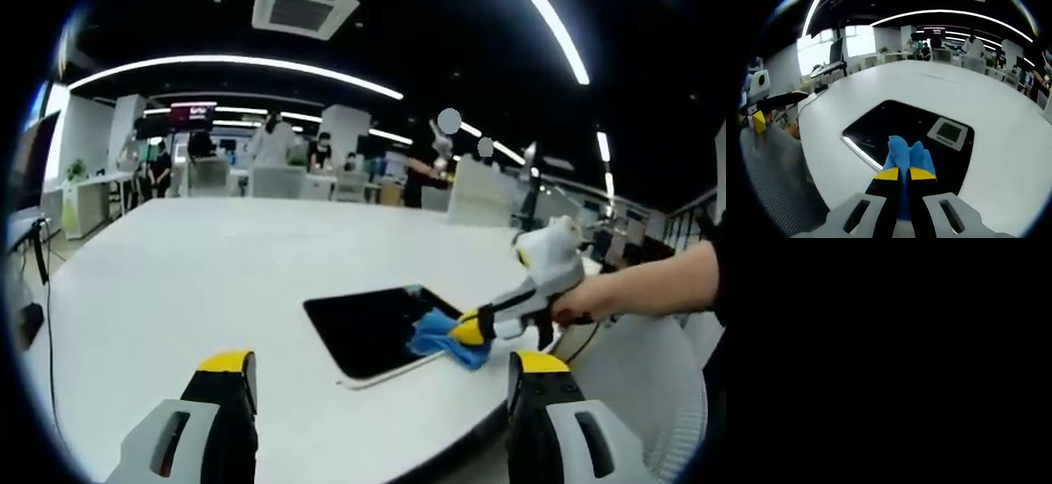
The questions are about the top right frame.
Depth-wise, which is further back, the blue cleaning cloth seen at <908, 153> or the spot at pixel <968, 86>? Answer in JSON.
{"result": "spot at pixel <968, 86>"}
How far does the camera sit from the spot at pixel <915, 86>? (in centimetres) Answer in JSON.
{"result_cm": 36.6}
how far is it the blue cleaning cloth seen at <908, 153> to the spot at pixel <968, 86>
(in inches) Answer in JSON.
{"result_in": 17.3}
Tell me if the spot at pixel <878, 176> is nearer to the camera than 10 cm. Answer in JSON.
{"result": true}
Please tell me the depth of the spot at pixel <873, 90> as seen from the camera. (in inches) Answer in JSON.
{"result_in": 14.2}
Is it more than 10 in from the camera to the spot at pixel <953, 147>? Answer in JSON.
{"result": false}
